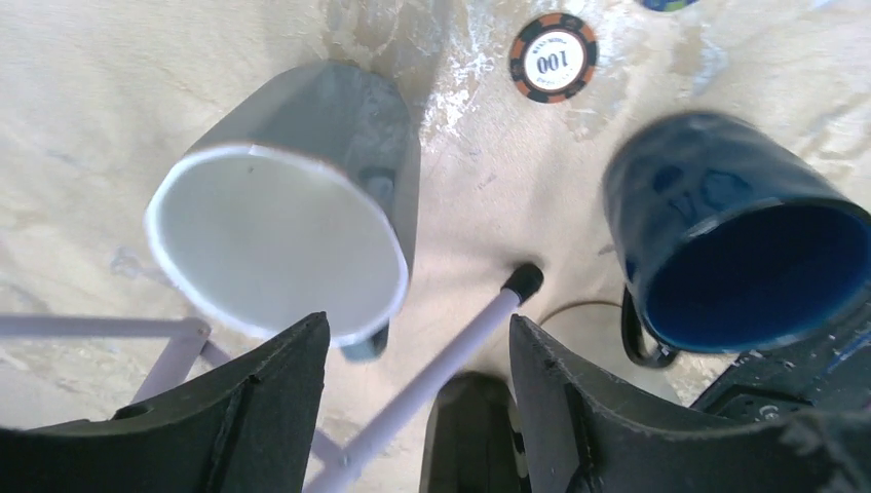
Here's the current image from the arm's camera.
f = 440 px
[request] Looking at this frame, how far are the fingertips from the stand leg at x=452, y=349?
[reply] 9.8 cm.
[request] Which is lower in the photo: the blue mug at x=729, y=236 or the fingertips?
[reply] The fingertips.
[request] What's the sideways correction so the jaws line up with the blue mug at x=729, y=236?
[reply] Right: 16.1 cm.
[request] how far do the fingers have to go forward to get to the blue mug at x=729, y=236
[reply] 8.0 cm.
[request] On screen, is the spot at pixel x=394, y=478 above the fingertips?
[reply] No.
